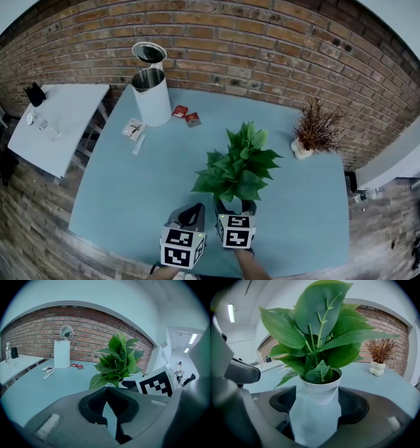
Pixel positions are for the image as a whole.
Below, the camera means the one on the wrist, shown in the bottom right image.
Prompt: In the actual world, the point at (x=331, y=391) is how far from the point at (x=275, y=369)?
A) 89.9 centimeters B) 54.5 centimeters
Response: B

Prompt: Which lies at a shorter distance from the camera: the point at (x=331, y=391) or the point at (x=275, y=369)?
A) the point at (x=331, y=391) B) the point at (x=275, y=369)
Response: A

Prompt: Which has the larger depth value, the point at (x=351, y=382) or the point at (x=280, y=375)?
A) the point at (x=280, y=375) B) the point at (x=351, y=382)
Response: A

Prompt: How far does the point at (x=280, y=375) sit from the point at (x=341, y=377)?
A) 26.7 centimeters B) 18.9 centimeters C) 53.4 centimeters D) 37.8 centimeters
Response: D

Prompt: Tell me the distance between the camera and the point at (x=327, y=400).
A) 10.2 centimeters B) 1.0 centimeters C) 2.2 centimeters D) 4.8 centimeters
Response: A

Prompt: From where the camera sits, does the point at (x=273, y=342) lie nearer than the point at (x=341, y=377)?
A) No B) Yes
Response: A

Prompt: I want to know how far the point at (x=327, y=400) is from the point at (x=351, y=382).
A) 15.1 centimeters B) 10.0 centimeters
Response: A

